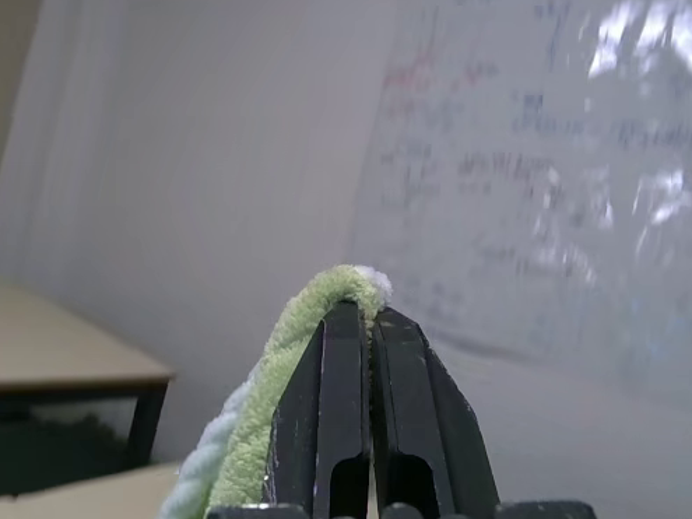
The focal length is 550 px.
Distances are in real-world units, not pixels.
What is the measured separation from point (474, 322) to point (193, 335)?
89.9cm

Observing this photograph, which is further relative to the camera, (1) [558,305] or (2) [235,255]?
(2) [235,255]

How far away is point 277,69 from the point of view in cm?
163.6

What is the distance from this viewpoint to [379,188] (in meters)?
1.428

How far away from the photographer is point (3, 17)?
198.5 centimetres

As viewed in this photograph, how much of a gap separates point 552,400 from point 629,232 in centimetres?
37.4

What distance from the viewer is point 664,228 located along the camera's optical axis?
3.633 ft

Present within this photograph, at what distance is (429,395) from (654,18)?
1.312 m

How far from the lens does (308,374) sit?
101mm

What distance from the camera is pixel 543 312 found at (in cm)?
120.2

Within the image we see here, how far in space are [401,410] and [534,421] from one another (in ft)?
3.957

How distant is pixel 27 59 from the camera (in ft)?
6.850

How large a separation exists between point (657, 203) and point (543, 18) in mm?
477

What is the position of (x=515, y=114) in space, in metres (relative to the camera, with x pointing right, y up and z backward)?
(0.377, 0.324, -1.272)

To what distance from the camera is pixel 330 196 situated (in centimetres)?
150.4

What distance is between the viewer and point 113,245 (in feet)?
6.450

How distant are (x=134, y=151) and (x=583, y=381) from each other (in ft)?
5.273

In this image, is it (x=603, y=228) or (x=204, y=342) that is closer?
(x=603, y=228)

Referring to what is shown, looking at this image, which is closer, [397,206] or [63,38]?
[397,206]

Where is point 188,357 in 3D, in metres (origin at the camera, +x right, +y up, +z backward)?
(-0.505, -0.314, -1.728)

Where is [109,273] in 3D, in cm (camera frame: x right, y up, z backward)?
(-86.5, -5.2, -196.3)
